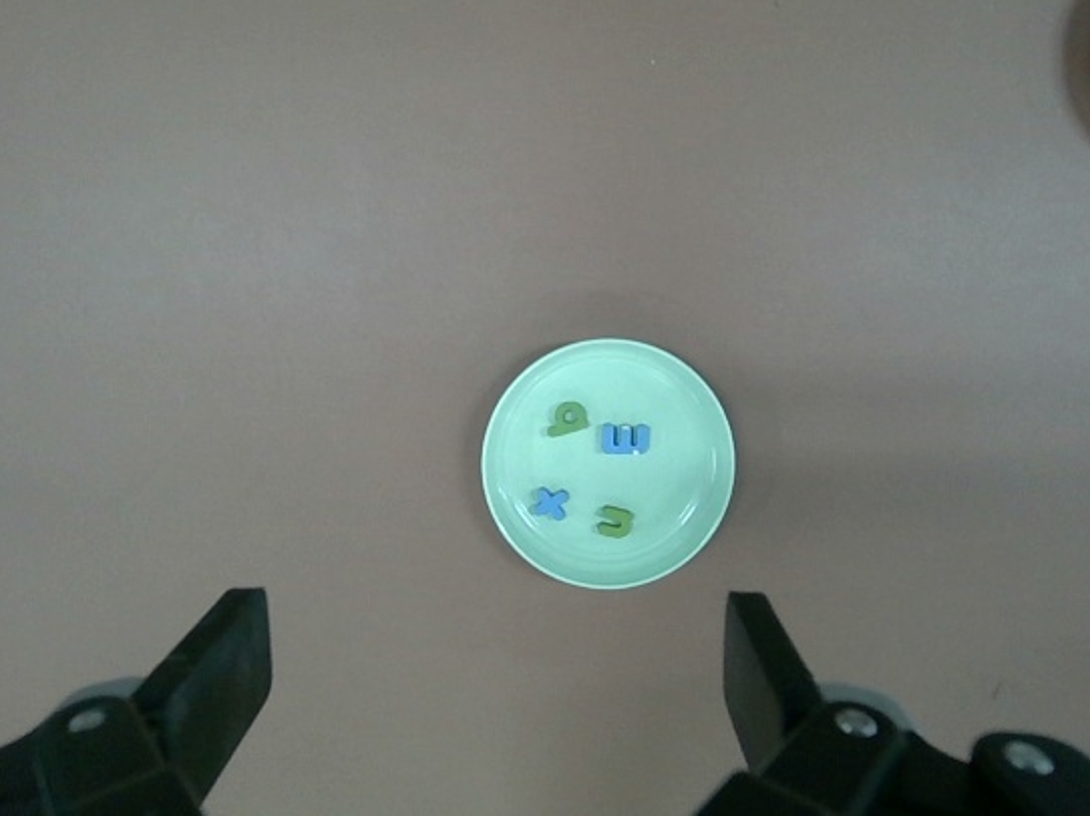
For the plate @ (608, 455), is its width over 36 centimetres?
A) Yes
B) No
B

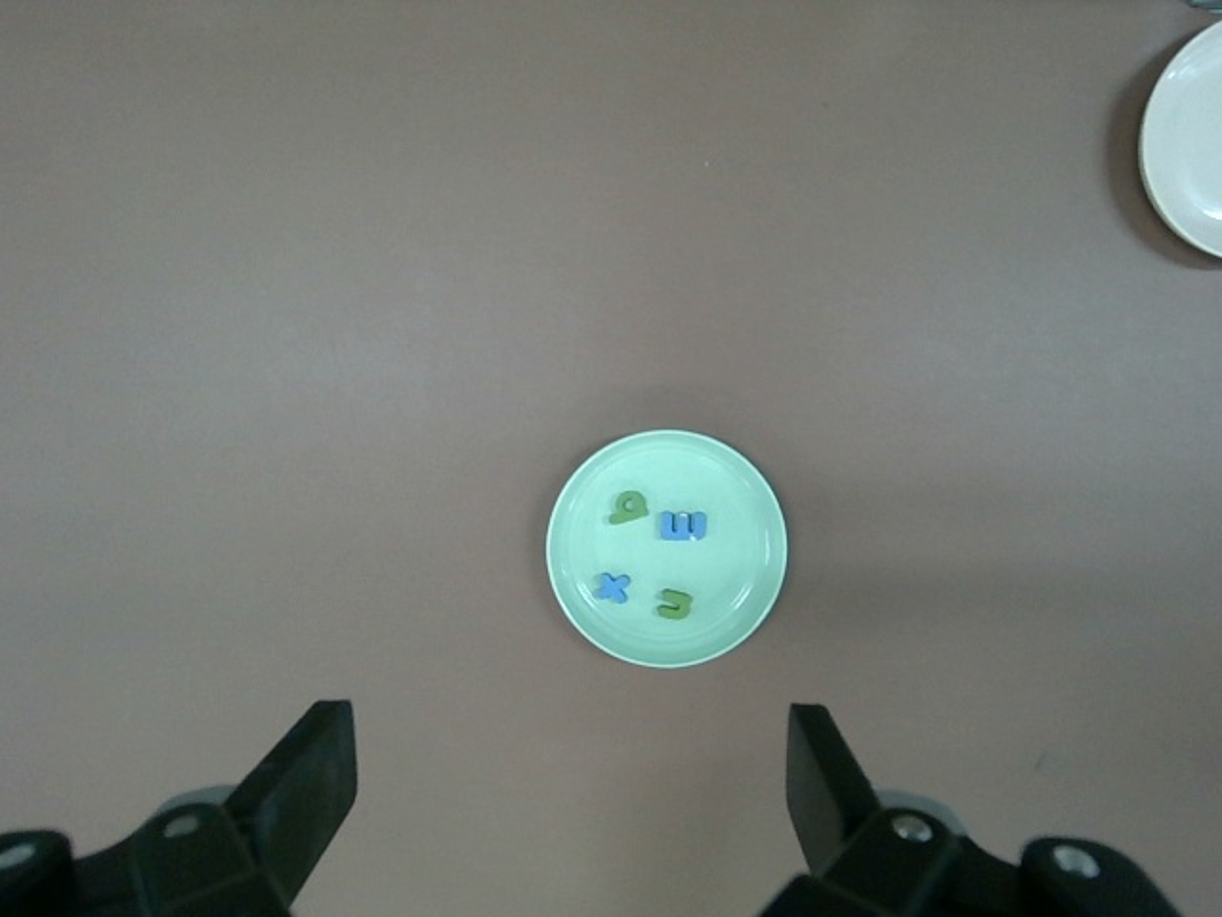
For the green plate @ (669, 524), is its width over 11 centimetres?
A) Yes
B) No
A

